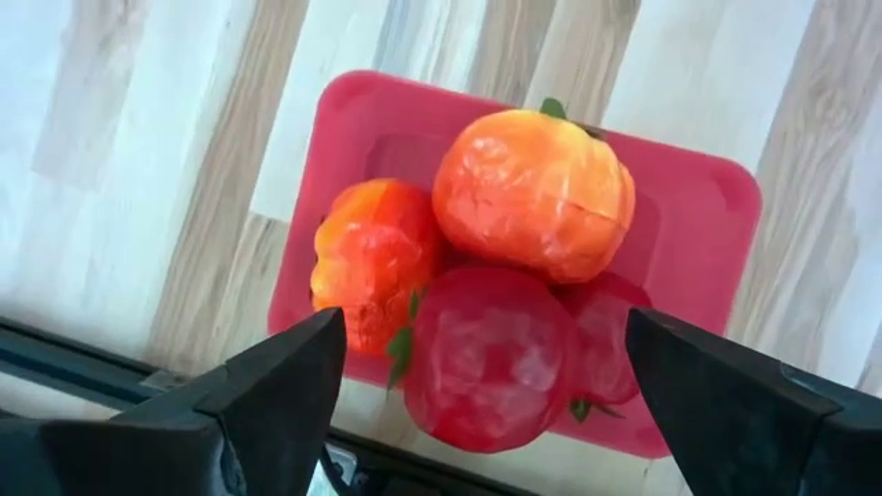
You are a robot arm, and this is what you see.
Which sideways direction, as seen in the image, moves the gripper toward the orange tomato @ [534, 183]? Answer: right
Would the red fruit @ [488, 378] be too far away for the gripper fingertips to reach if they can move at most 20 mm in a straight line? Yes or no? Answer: yes
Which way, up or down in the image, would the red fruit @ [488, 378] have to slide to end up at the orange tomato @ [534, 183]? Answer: up
